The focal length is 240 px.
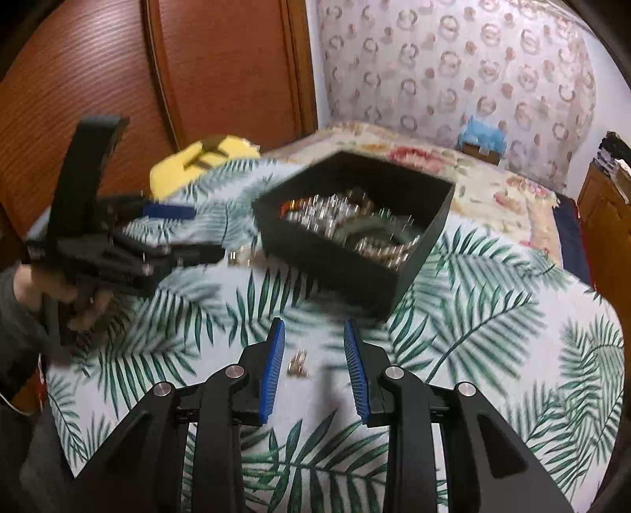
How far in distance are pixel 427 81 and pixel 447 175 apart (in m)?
1.15

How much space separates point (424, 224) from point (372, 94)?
6.659ft

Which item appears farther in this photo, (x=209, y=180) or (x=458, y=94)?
(x=458, y=94)

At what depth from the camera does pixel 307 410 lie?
12.9cm

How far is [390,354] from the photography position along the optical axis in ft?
0.49

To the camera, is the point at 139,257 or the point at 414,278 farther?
the point at 414,278

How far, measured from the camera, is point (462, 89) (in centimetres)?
119.0

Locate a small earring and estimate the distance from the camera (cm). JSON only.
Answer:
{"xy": [297, 363], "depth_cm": 15.1}

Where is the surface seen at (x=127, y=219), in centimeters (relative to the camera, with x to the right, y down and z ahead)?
(-17.2, -4.3, 17.2)

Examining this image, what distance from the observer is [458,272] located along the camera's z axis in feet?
0.61

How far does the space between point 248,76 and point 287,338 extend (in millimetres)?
1128

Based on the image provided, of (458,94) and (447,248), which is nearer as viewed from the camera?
(447,248)

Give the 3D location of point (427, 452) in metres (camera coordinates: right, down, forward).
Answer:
(0.029, 0.048, 0.044)

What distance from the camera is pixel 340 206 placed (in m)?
0.23

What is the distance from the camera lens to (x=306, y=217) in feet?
0.70

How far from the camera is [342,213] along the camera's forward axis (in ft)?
0.73

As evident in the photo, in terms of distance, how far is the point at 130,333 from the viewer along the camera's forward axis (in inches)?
6.88

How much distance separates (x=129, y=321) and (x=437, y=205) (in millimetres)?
317
